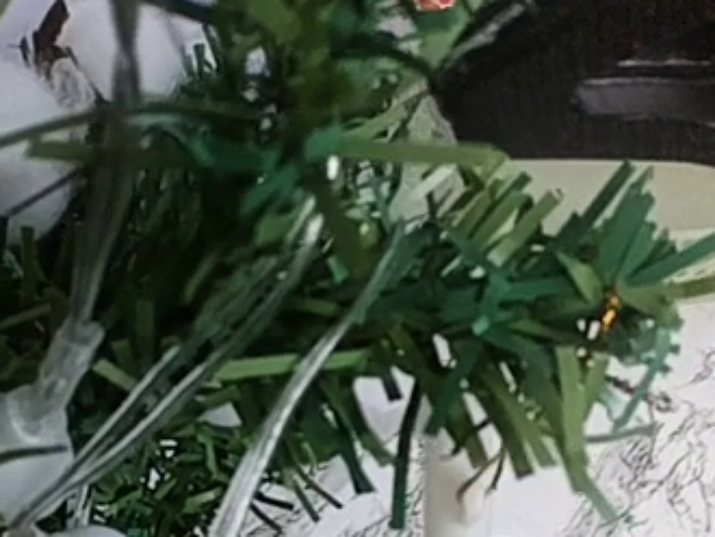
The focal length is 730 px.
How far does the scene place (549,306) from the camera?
0.07 metres

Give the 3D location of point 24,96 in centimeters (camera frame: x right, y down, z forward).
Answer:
(-5.9, -3.2, 11.9)

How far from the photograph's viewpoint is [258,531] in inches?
12.56

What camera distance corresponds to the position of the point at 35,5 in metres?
0.52

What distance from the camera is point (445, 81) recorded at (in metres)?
0.08

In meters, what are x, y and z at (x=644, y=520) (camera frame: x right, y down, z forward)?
(0.149, 0.128, 0.341)

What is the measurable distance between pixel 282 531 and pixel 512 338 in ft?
0.92

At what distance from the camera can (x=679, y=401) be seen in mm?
393

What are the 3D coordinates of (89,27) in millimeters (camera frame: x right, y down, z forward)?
(-56, -51, 142)

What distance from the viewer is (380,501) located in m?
0.34

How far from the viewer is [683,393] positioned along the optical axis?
0.40 meters

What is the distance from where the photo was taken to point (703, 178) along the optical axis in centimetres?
52.7

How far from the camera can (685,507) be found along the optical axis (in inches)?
13.72
